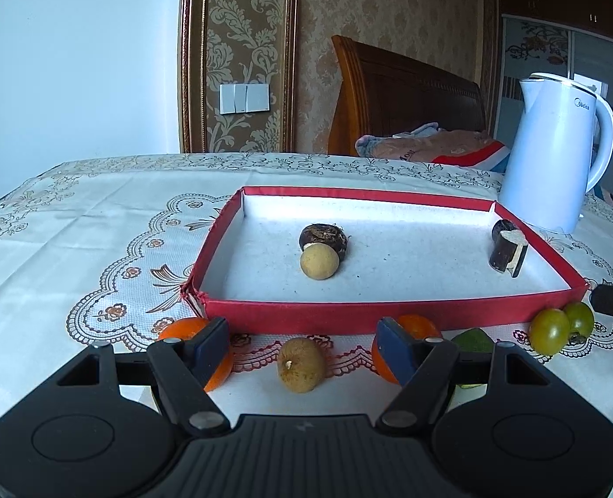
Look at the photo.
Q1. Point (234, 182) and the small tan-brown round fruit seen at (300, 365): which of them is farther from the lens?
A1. point (234, 182)

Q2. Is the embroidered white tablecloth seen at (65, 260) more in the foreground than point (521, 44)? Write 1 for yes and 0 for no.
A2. 1

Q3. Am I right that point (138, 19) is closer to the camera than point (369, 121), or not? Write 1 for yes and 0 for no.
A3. 1

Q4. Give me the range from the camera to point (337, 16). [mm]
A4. 1059

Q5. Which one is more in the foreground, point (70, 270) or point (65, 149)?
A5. point (70, 270)

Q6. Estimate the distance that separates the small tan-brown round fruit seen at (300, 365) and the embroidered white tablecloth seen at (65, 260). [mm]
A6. 257

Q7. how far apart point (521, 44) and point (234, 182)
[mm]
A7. 3788

